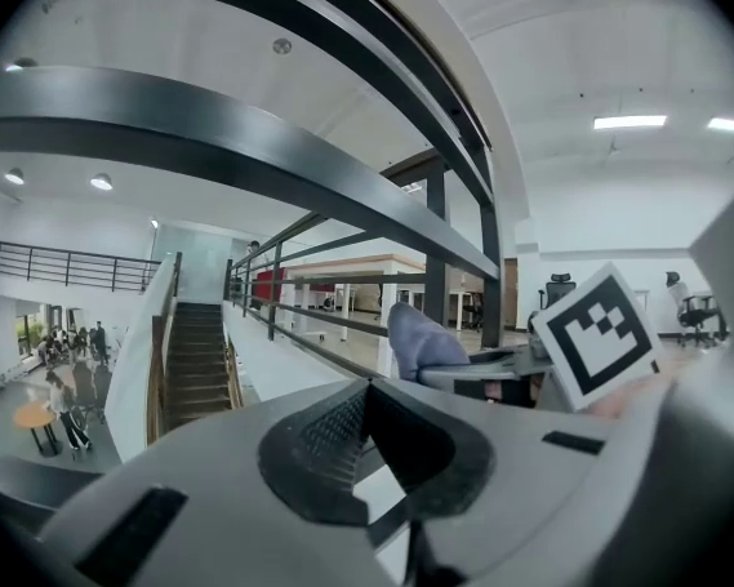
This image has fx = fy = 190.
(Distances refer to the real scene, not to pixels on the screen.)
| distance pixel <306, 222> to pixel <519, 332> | 397 centimeters |
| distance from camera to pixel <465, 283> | 403 centimeters |
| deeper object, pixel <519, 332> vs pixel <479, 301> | Pixel <479, 301> |
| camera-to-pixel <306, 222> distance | 116 centimeters |
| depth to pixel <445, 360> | 19 centimeters |
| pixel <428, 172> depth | 54 centimeters |
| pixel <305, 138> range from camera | 12 centimeters |
